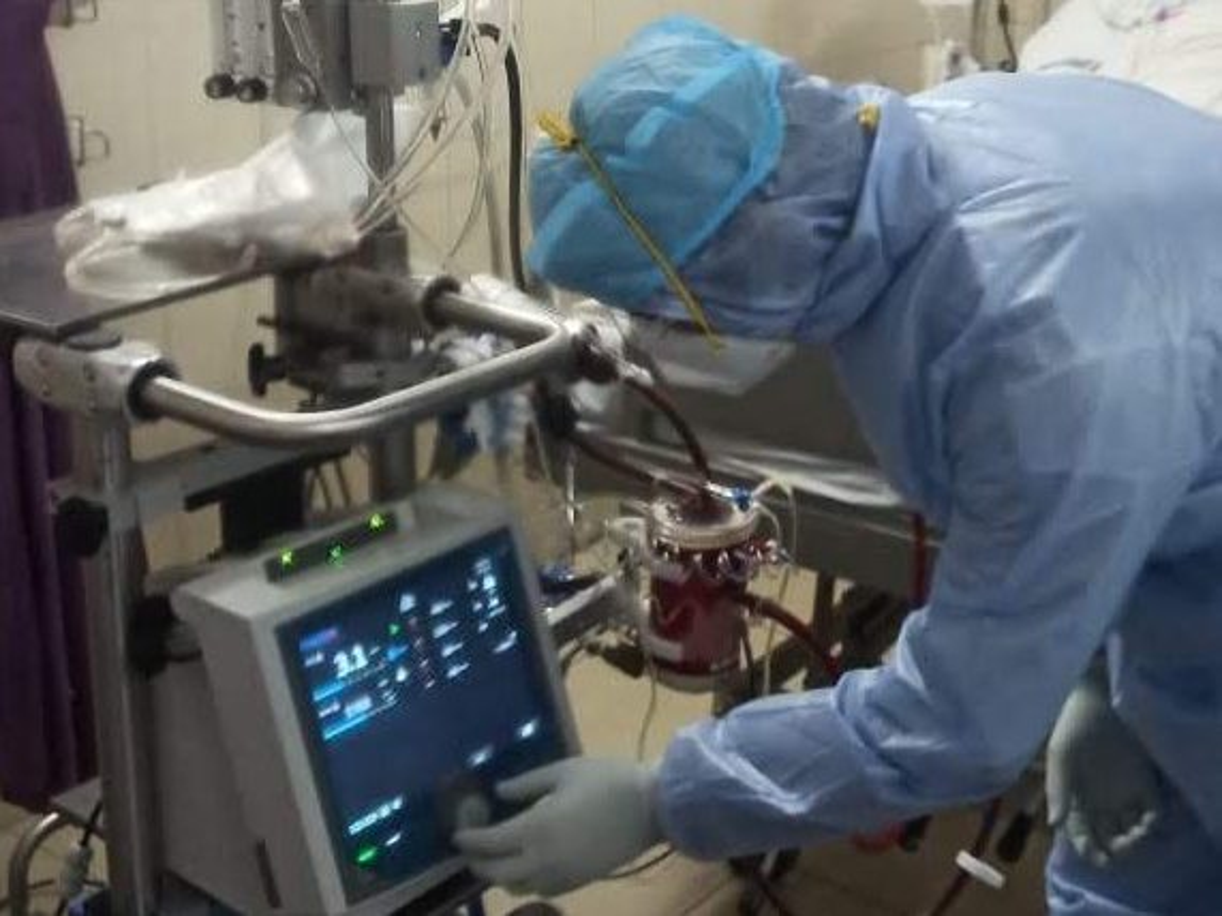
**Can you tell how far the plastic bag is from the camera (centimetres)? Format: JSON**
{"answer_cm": 233}

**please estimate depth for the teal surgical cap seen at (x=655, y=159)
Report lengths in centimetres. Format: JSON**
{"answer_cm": 211}

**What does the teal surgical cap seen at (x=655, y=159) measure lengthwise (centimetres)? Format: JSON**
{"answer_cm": 25}

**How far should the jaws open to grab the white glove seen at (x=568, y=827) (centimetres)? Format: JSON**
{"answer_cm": 11}

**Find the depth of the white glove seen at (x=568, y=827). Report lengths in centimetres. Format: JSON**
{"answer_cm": 226}

